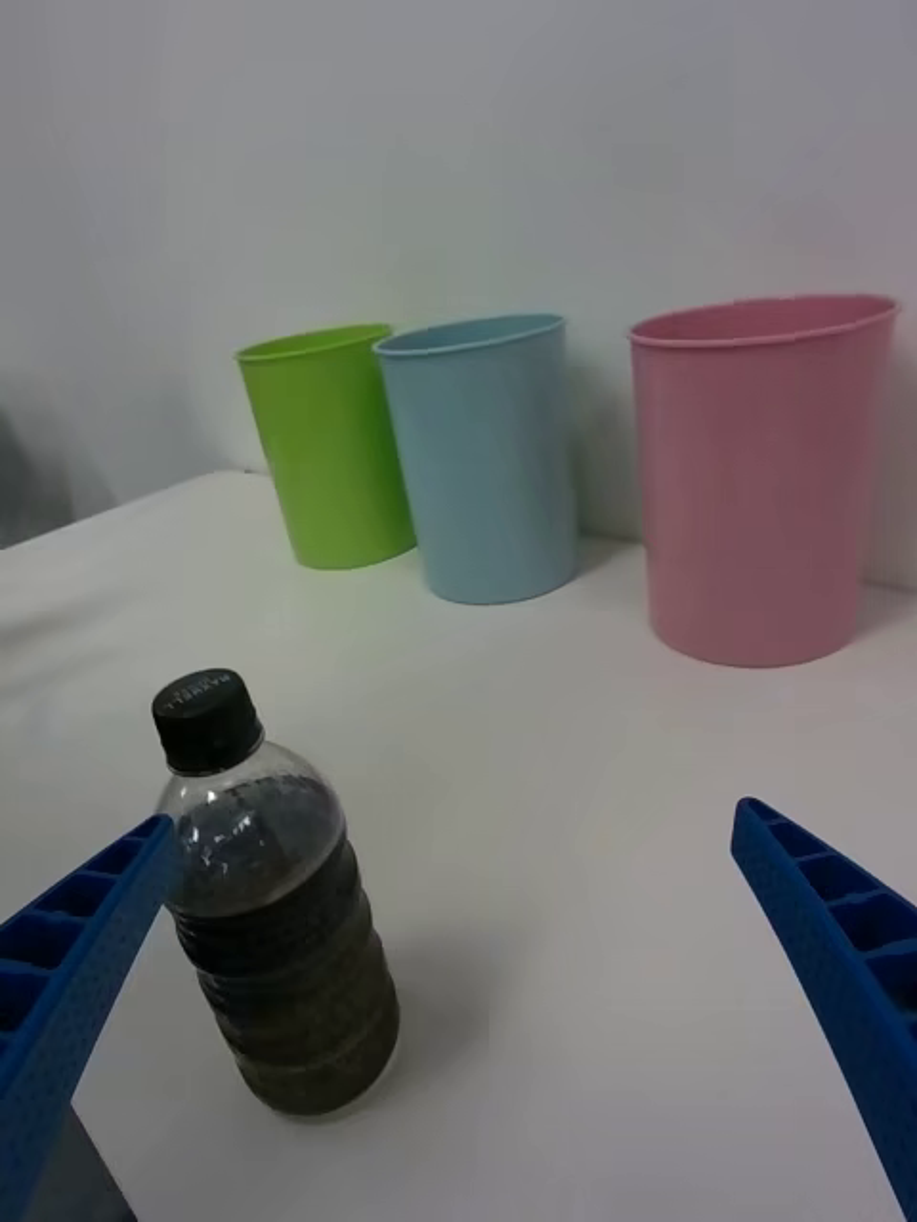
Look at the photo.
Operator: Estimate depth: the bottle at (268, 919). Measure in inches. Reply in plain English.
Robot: Looking through the camera, the bottle at (268, 919) is about 9.6 in away.
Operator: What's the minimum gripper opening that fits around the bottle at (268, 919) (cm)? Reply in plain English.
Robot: The span of the bottle at (268, 919) from edge to edge is 6.6 cm.
